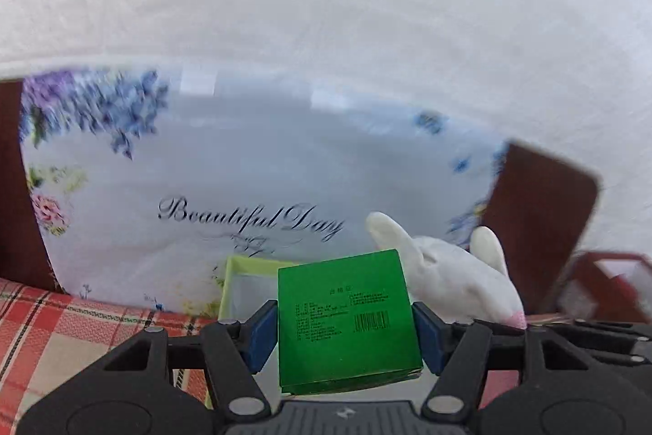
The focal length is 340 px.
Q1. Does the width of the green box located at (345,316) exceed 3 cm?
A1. Yes.

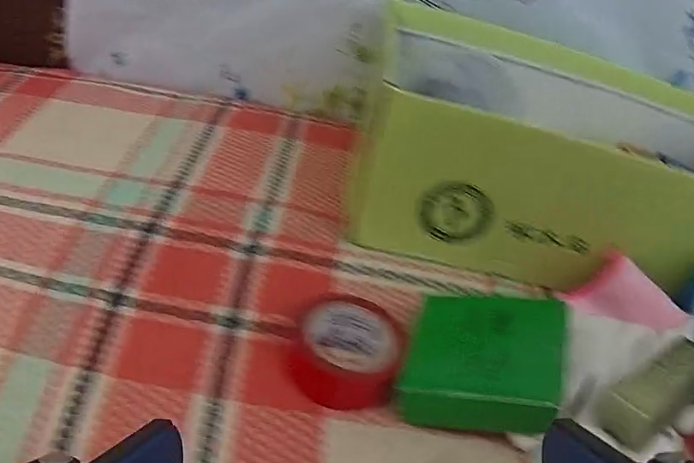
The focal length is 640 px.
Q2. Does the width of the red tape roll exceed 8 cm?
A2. No.

